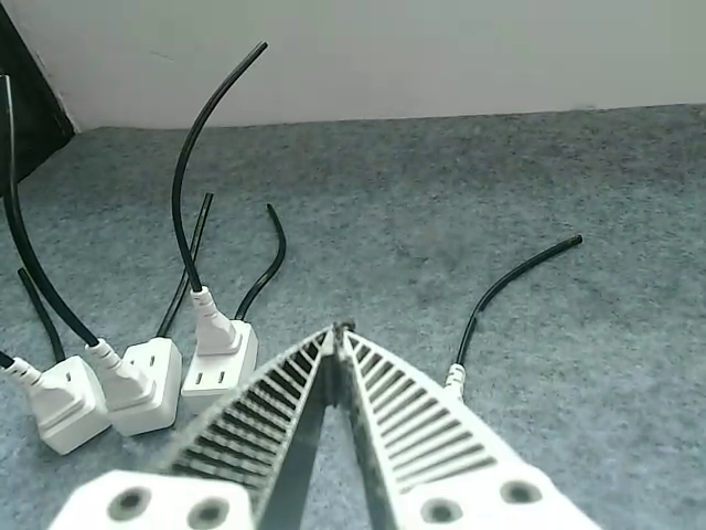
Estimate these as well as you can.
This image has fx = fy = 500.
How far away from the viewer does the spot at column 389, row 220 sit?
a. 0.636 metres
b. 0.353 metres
b
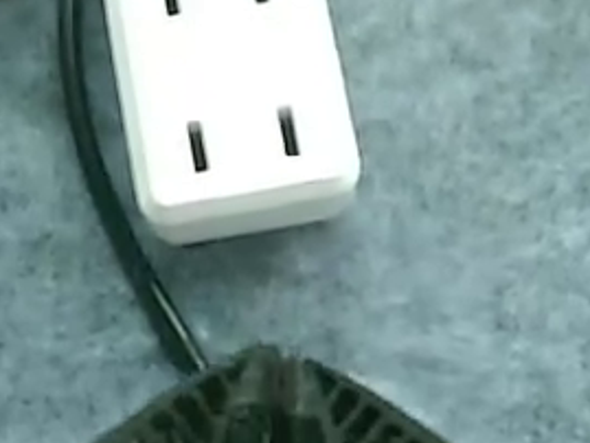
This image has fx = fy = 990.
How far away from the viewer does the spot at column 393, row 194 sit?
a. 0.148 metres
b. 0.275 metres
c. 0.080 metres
a
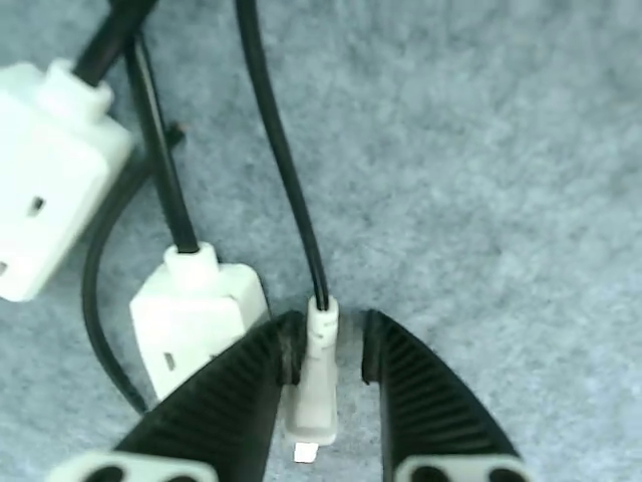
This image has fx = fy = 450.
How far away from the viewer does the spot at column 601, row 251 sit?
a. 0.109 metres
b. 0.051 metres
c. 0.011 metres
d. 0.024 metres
a
